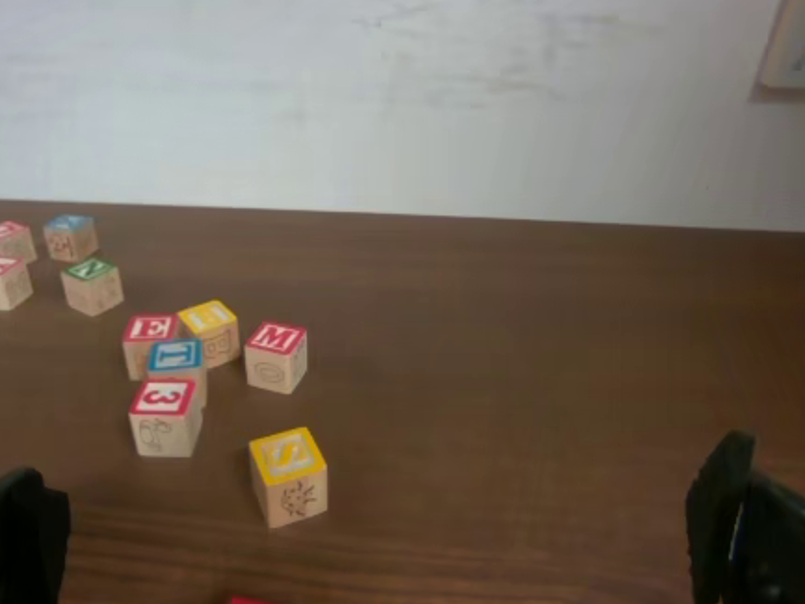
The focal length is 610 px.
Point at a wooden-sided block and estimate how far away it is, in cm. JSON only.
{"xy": [274, 352], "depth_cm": 36.5}
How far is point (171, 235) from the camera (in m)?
0.577
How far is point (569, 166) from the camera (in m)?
0.593
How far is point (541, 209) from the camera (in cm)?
61.8
